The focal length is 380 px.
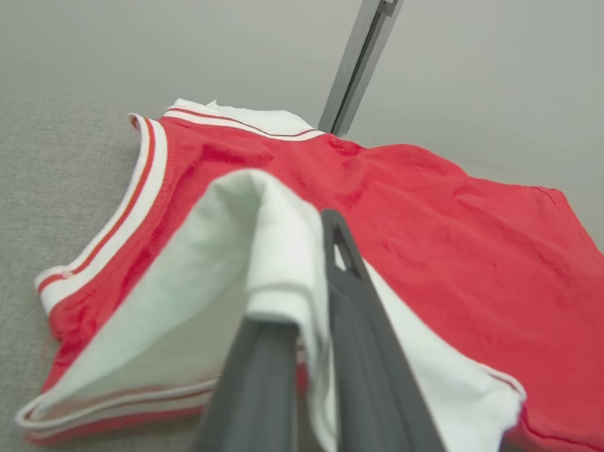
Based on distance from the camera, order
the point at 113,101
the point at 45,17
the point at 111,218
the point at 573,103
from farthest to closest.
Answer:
the point at 573,103 > the point at 45,17 > the point at 113,101 > the point at 111,218

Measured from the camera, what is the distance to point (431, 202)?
0.330 metres

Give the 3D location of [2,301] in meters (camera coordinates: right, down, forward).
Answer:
(-0.129, 0.033, 0.170)

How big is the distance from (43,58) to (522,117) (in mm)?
893

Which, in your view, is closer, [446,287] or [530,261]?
[446,287]

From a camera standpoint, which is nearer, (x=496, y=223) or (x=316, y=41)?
(x=496, y=223)

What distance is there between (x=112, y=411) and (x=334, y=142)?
0.287 meters

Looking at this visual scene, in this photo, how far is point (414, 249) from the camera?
0.873 feet

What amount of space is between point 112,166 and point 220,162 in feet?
0.231

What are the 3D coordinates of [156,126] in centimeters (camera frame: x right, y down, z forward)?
(-9.3, -6.4, 24.5)

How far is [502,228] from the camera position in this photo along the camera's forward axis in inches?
12.44

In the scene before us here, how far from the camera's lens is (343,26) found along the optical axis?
61.0 cm

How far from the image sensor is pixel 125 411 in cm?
13.8

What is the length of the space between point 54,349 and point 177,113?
0.716ft

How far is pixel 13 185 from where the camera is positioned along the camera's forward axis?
222mm

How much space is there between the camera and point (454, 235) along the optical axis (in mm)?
289

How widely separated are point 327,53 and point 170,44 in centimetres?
25.7

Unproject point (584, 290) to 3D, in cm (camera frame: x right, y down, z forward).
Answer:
(21.1, 4.9, 27.4)

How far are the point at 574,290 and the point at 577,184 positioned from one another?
0.819 meters

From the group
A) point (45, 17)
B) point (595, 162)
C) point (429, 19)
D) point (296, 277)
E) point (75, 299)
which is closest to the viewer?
point (296, 277)

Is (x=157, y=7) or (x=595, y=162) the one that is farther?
(x=595, y=162)

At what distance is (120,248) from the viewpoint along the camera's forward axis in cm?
18.6

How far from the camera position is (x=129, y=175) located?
257 millimetres
